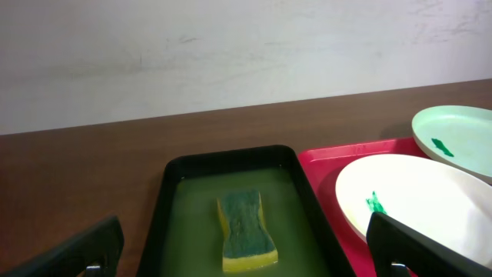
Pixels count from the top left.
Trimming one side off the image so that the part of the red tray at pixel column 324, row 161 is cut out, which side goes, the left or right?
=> right
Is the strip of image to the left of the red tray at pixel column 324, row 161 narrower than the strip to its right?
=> no
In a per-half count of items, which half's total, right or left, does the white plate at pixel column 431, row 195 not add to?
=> left
